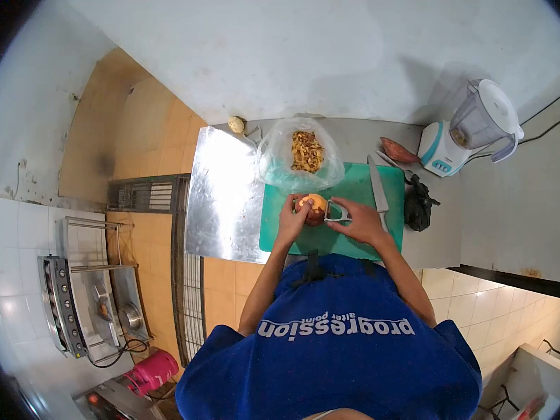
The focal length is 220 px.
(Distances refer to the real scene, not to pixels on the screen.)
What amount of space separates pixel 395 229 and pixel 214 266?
1340mm

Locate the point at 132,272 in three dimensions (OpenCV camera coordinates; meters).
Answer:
(-1.422, 0.582, 1.639)

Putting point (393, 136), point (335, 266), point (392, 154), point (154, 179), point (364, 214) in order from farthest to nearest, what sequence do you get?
point (154, 179) → point (393, 136) → point (392, 154) → point (364, 214) → point (335, 266)

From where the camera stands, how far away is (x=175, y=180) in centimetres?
176.5

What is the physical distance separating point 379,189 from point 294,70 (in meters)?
0.428

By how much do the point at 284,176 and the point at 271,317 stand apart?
1.318 ft

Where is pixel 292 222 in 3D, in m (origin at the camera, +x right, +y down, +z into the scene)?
(0.031, 0.030, 0.539)

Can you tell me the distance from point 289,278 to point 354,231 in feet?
0.637

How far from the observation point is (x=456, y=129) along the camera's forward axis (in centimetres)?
51.5

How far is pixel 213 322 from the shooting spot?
146.4 cm

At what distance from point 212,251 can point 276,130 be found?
45.2cm

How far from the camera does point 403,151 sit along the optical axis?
59.0 centimetres

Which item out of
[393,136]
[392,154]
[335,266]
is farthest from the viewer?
[393,136]

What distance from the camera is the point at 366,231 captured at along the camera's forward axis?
49.4cm

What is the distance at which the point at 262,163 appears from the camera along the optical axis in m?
0.599

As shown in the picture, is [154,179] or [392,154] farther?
[154,179]

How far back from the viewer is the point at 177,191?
1698 mm

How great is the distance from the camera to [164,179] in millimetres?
1874

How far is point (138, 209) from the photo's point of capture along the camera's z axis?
192.8 centimetres

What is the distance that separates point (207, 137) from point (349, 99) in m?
0.537

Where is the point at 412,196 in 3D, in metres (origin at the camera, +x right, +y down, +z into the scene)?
(0.403, -0.044, 0.566)

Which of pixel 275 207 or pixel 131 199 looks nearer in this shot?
pixel 275 207

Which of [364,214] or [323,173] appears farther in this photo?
[323,173]
